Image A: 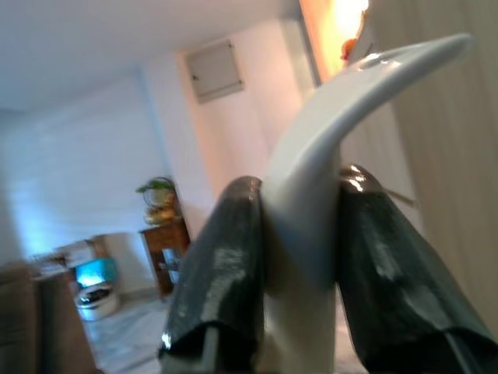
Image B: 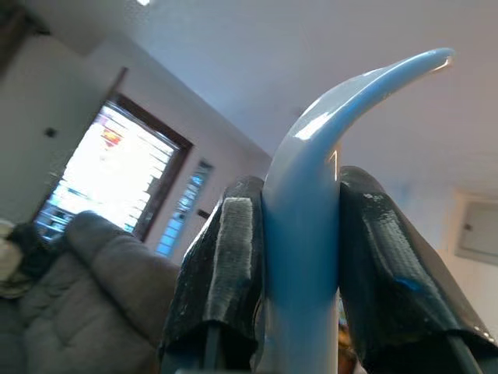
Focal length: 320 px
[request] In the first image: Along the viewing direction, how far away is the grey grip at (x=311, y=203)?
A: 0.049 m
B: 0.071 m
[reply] B
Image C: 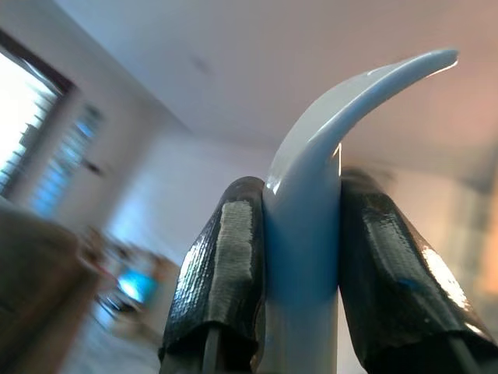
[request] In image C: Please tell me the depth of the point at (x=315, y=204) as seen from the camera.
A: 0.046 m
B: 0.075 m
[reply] B
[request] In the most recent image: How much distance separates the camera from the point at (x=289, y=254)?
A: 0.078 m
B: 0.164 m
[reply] A
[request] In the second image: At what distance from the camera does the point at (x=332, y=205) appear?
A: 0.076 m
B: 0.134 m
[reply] A
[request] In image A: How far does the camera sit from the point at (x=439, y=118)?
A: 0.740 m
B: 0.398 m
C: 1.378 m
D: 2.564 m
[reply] A
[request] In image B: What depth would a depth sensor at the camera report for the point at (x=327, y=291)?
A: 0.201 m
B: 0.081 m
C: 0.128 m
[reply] B
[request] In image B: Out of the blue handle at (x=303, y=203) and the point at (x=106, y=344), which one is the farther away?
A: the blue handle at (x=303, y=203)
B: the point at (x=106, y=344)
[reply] B
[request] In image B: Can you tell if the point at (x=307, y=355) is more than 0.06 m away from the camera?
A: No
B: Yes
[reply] B
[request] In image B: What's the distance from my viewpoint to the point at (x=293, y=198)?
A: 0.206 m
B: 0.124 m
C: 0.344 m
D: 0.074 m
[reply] D
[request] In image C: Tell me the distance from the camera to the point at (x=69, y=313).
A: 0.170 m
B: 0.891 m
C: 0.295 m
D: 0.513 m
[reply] B
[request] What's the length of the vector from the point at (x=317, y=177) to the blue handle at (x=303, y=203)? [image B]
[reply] 0.007 m
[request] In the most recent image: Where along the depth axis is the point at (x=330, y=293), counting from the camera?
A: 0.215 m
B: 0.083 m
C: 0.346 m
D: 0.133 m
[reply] B
